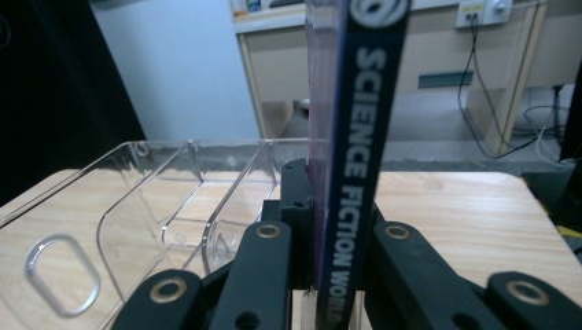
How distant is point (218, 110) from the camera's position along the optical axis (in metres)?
1.58

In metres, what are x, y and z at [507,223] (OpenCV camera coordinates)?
(0.231, 0.063, 0.316)

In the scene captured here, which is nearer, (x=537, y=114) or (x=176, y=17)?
(x=176, y=17)

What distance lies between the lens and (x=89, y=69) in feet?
4.62

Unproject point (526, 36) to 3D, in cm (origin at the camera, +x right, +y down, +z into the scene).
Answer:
(90.4, -49.1, 113.5)

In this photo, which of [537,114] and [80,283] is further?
[537,114]

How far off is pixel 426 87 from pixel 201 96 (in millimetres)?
1104

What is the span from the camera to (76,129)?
4.813ft

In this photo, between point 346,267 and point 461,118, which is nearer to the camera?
point 346,267

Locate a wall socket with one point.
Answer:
(483,13)

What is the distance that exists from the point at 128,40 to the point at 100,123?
0.43 metres

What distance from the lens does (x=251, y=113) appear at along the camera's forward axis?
155.5cm

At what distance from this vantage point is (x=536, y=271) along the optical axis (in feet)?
0.87

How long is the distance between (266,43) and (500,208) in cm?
124.1

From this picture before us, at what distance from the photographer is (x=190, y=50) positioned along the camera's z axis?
144.1 cm

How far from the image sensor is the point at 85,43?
1368 millimetres

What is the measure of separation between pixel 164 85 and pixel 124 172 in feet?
4.70

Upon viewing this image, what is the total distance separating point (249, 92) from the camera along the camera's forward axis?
4.910ft
